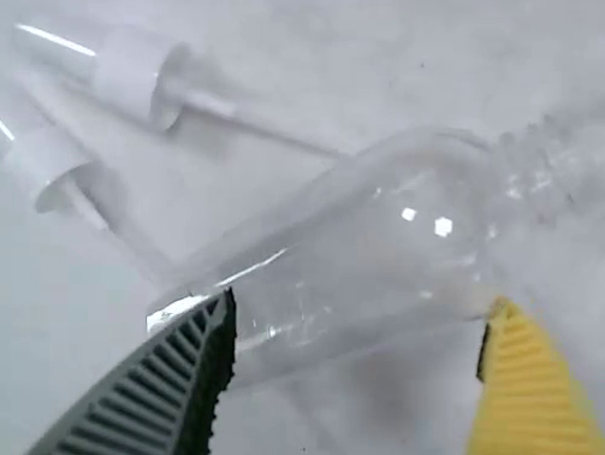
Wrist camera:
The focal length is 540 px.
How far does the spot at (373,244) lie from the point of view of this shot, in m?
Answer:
Its depth is about 0.159 m.
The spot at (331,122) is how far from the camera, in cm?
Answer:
Looks like 15.3 cm.
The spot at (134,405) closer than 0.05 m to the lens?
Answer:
No.
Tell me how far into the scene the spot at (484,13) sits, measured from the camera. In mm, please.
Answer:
Looks like 129 mm.
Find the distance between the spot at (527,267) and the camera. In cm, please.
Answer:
It's roughly 14.7 cm from the lens.
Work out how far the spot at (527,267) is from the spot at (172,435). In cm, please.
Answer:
I'd say 10.2 cm.
